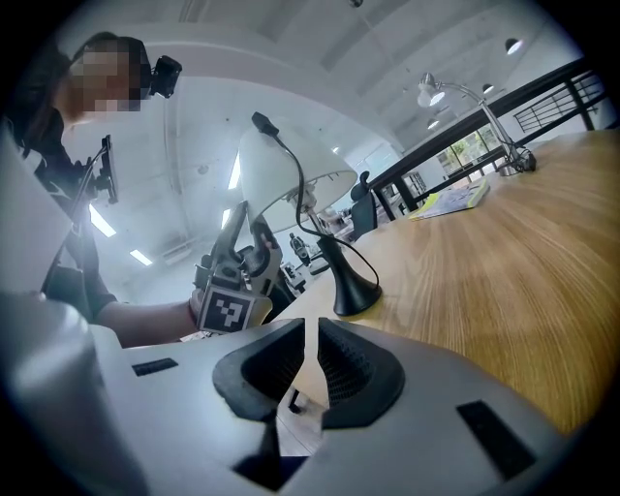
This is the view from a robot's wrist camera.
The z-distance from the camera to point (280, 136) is 0.17 m.
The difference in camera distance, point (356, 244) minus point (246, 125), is -1.60 m.
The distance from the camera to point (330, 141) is 4.07 m.
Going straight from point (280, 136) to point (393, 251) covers 0.38 m.
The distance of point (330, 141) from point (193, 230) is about 5.41 m.
